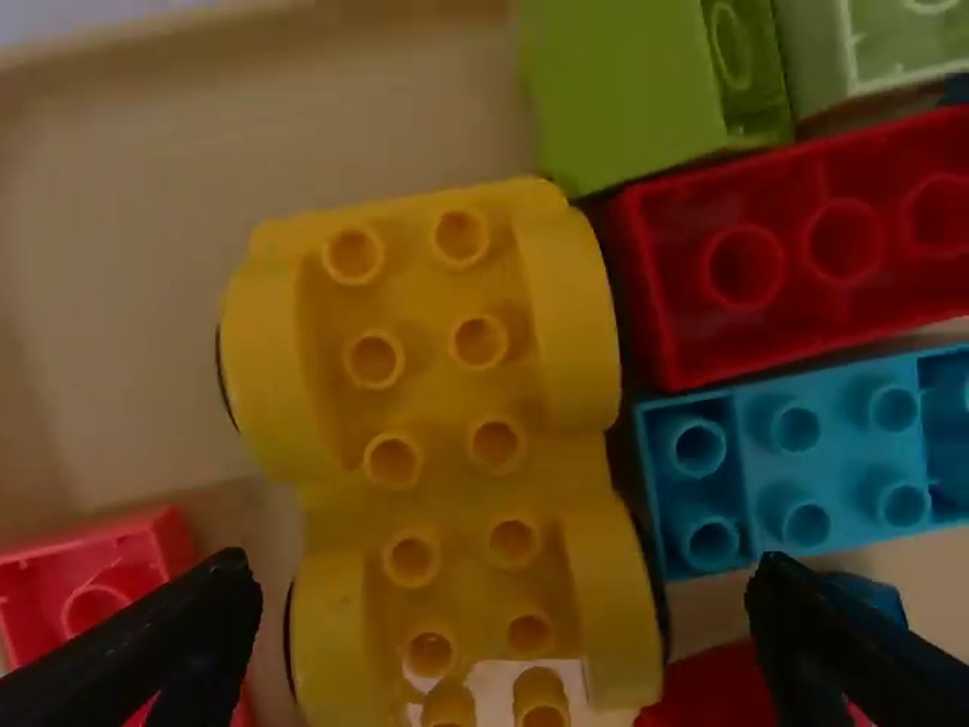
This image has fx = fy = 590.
Input: To move the red block at (754, 264) away from the middle of the image, do I slide it right or left?
Output: right
Input: From the camera's view, which side of the orange-yellow block at (421, 347) should you push, left or right, to slide it away from the red block at (754, 264)?
Output: right
Input: As the camera sees it, on which side, right or left, is the blue block at (839, 458) free to be touched without a sideways swipe also catching the orange-yellow block at (421, 347)?
Output: right
Input: Moving sideways at a steady speed, the blue block at (839, 458) would exit the picture quickest by heading which way, right or left?
Output: right
Input: A horizontal line sweeps up the photo from the bottom edge. Which of the blue block at (839, 458) or the red block at (754, 264) does it touch first?
Output: the blue block
Input: Compared with the red block at (754, 264), does the blue block at (839, 458) have more room between it and the photo's top edge?
Output: yes
